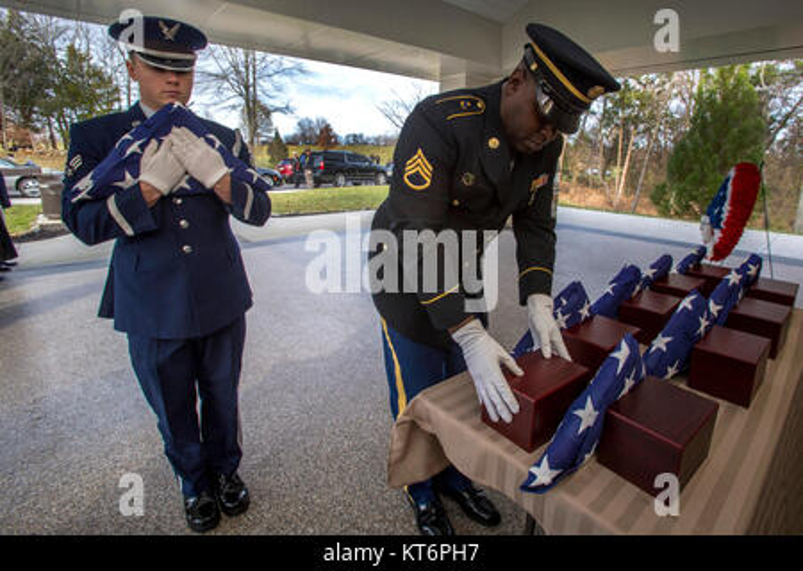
Input: The dark wood box at (657, 434) is how far from the camera? In m, please.
Output: approximately 0.89 metres
Input: Let's figure out how wide the black dress shoe at (473, 504) is. In m, please.
Output: approximately 0.10 metres
Input: How wide must the gripper open to fit around the white glove at (488, 370)? In m, please.
Output: approximately 0.10 metres
Input: is the blue uniform jacket at (163, 241) thinner than 0.45 metres across
Yes or no?
Output: no
Input: Which is closer: the white glove at (488, 370), the green uniform jacket at (463, 198)?
Output: the white glove
Input: Which lies at the greater depth: the blue uniform jacket at (163, 241) or the black dress shoe at (473, 504)?
Output: the black dress shoe
